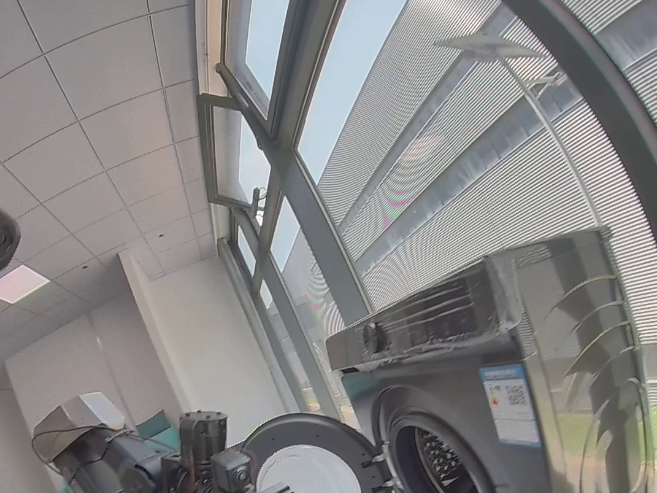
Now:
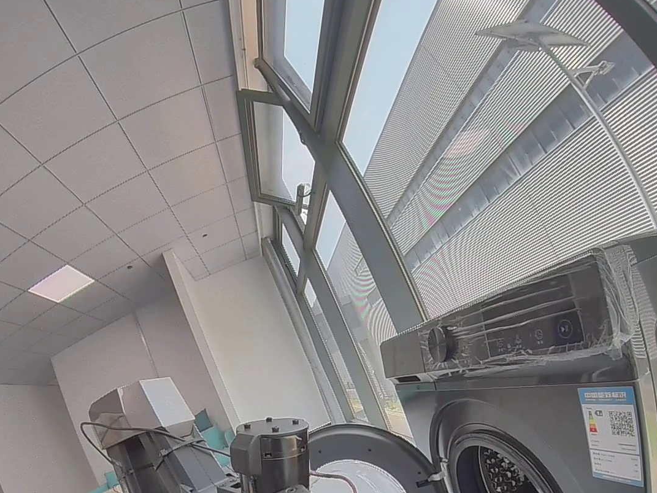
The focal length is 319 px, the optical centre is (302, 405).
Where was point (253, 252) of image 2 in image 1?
[209, 253]
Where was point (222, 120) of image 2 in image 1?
[182, 122]
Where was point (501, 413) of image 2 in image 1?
[425, 395]
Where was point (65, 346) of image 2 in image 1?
[19, 348]
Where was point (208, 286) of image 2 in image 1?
[165, 286]
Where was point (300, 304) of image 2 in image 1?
[256, 304]
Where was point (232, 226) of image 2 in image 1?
[188, 226]
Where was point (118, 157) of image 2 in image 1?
[78, 157]
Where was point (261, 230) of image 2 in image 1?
[217, 231]
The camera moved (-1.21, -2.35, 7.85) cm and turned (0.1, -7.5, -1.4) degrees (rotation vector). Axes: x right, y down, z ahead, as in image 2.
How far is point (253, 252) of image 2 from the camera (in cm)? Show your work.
Match in image 1: (209, 253)
Lens distortion: too large to triangulate
Depth ≈ 450.5 cm
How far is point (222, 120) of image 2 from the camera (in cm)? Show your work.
Match in image 1: (182, 122)
Lens distortion: too large to triangulate
Depth ≈ 194.5 cm
